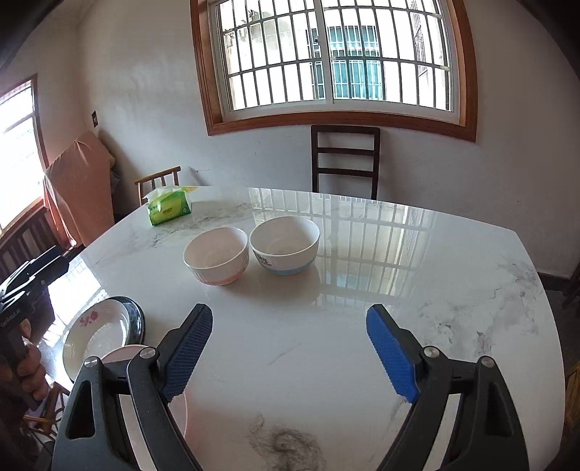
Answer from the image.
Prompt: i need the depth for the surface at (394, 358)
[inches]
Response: 3.0

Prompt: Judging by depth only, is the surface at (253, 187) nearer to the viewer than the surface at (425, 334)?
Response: No

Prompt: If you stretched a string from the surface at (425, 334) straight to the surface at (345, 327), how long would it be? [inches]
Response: 4.5

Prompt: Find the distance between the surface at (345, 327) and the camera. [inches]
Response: 11.0

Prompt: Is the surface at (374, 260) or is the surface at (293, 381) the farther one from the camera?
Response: surface at (374, 260)

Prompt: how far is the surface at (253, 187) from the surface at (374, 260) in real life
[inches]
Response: 45.2

